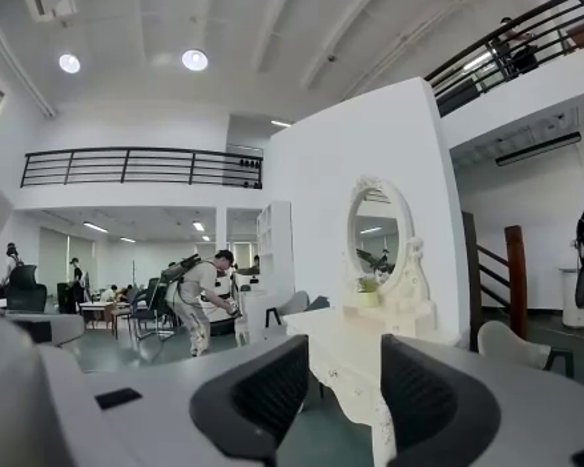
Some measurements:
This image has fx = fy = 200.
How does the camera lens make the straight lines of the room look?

Curved, with wide-angle distortion

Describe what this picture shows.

A wide-angle view of a bright, white-walled two-storey workspace shows a cream vanity with an oval mirror behind two dark gripper fingers, while a person wearing gear on their back leans over something to the left and other people are in the background.

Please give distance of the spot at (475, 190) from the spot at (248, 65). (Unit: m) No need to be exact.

6.0

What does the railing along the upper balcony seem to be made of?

The railing seems to be made of dark-painted metal.

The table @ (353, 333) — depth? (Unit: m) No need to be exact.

0.9

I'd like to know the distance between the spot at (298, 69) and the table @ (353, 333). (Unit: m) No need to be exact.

6.1

